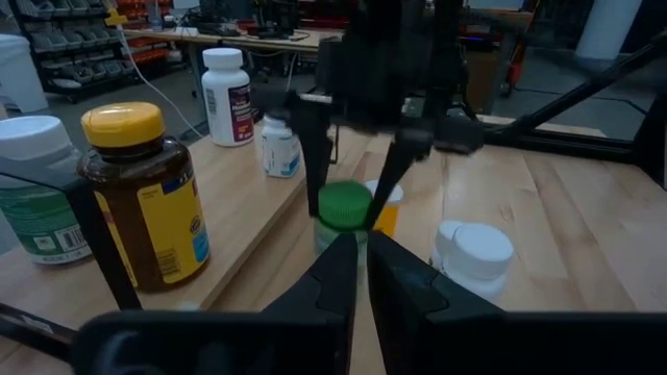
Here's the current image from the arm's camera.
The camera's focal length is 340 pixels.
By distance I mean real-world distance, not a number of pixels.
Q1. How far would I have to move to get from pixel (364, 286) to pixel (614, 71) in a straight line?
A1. 0.563 m

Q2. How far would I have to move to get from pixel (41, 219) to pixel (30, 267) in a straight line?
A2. 0.064 m

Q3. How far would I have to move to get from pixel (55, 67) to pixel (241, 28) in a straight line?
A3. 2.266 m

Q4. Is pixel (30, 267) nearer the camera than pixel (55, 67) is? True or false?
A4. true

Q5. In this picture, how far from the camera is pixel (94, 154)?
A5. 0.223 m

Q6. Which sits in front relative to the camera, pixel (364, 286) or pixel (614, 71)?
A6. pixel (364, 286)

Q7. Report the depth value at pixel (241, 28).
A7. 2.183 m

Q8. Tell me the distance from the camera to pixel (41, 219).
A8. 0.254 m

